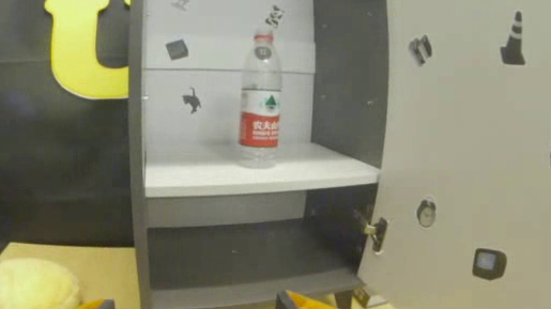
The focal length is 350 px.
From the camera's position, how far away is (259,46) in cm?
51.1

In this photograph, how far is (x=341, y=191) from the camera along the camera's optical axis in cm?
63.7

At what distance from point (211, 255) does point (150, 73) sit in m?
0.417

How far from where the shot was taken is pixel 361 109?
0.584 metres

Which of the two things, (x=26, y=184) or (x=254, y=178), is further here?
(x=26, y=184)

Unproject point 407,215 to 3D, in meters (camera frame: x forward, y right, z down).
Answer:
(0.460, 0.192, 0.099)

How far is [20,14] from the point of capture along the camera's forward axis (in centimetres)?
59.4

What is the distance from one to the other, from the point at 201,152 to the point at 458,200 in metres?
0.431

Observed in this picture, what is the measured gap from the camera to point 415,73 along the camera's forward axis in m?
0.435

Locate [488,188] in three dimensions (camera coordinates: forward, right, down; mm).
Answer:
(329, 243, 46)

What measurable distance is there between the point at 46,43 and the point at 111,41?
0.545 ft

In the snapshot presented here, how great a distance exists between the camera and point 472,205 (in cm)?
34.9

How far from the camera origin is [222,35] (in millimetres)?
653

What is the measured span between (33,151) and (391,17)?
817 millimetres

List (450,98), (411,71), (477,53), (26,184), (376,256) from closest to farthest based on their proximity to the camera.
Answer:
(477,53) < (450,98) < (411,71) < (376,256) < (26,184)

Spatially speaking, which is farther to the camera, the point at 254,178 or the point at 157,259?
the point at 157,259

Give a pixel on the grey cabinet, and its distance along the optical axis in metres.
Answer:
(251, 94), 0.504 metres

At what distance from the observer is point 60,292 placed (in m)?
0.461
